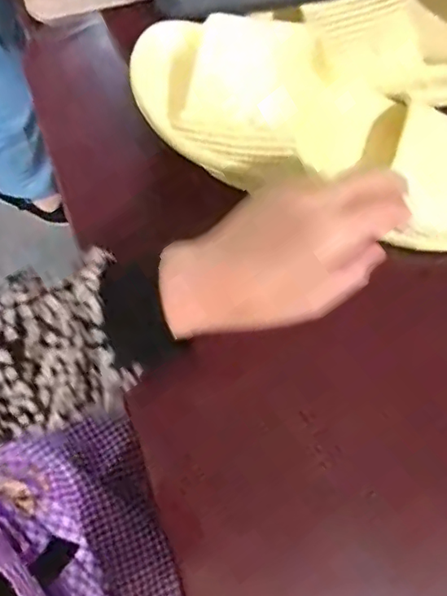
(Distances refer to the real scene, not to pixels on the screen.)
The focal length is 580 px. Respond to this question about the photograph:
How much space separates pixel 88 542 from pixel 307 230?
1.186 feet

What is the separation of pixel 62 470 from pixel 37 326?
25.2cm

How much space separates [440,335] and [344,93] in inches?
9.08

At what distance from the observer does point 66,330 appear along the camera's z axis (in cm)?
33.0

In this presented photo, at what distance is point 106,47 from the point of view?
1.692ft

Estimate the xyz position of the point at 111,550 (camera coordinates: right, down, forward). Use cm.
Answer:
(-10.6, 23.8, 53.9)

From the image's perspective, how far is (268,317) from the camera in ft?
1.130

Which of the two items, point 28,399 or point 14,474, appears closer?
point 28,399

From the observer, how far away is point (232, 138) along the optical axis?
40.6cm

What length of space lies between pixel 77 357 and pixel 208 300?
89 mm

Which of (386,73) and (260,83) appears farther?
(386,73)

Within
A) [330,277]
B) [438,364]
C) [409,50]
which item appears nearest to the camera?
[330,277]

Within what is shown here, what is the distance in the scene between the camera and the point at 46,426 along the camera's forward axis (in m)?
0.364

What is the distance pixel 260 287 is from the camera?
33.9 cm

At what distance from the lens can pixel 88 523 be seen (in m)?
0.533

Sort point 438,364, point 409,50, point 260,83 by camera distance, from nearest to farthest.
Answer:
point 260,83 → point 409,50 → point 438,364

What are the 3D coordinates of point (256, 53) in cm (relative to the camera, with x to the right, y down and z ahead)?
(2.2, -16.9, 40.1)

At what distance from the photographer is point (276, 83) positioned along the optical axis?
39.9cm

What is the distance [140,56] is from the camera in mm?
423

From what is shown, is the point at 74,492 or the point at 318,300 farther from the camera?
the point at 74,492

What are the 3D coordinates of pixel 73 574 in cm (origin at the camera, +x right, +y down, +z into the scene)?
(-12.5, 22.9, 47.2)

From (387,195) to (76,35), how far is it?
324 mm

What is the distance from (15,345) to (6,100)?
0.674m
